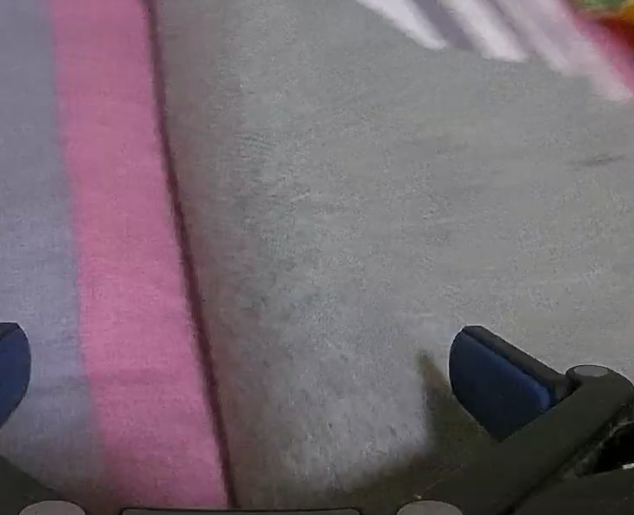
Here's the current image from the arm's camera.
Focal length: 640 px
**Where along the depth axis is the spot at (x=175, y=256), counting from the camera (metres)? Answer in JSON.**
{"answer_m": 0.176}

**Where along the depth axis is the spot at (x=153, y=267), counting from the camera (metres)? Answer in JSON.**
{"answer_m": 0.170}

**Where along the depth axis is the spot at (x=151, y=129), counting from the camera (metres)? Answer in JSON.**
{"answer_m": 0.204}

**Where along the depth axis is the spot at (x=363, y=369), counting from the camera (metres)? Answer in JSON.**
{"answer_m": 0.150}

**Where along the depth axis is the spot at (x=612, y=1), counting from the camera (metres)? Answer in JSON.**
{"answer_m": 0.717}

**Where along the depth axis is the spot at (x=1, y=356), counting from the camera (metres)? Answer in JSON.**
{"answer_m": 0.114}

